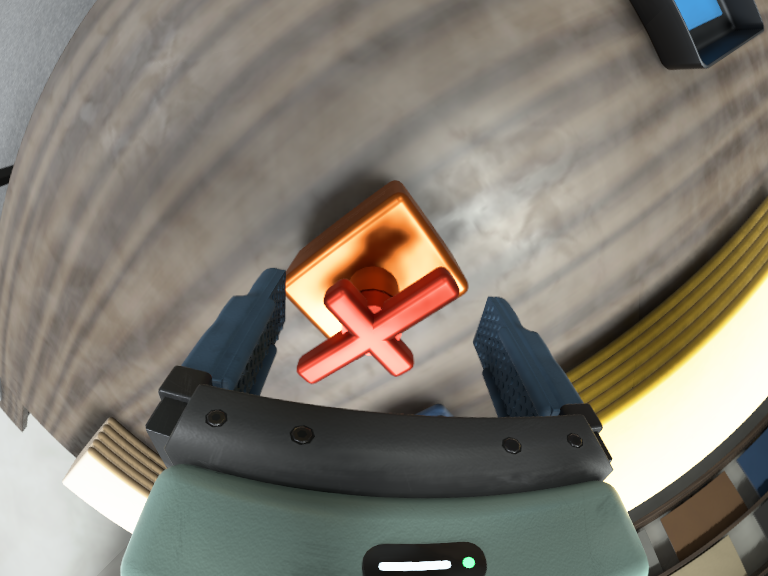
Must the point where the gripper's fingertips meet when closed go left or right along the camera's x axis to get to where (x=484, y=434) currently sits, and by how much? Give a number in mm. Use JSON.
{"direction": "right", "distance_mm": 21}

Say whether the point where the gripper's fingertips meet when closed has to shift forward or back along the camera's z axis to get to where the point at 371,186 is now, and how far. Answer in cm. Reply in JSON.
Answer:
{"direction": "forward", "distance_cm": 6.6}

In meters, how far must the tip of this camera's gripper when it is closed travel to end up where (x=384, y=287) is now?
0.013

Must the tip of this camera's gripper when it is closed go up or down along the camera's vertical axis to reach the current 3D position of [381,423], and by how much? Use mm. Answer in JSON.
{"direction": "down", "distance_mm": 18}

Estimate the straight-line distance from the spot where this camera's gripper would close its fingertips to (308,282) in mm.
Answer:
57

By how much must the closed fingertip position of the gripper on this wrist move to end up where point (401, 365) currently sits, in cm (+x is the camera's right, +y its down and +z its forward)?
(0.8, 2.7, -0.1)

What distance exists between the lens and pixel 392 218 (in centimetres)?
17.0

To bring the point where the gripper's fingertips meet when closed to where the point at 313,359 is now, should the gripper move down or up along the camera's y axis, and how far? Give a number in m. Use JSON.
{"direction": "down", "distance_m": 0.025}

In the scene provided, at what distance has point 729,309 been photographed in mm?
189

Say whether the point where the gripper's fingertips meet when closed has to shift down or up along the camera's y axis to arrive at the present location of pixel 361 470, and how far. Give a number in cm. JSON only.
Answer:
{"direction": "down", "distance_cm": 2.3}

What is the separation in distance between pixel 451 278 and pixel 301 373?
0.086 meters

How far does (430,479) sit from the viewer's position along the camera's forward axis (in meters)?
0.051

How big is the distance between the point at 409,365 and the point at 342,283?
5.1 centimetres

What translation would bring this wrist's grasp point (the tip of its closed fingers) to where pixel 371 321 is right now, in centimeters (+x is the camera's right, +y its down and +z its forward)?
(-0.6, 0.5, -1.1)

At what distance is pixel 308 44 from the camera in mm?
173

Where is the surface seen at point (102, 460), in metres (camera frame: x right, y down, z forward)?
(-0.398, 0.244, 0.290)

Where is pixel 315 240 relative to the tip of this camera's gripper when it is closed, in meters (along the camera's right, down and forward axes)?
(-0.048, -0.043, 0.066)

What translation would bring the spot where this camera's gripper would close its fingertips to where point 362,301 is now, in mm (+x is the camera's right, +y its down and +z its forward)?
(-10, -4, -11)

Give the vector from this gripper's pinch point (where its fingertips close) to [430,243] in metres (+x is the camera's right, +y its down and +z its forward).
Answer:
(0.025, -0.034, 0.023)

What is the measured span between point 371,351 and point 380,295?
0.027 m
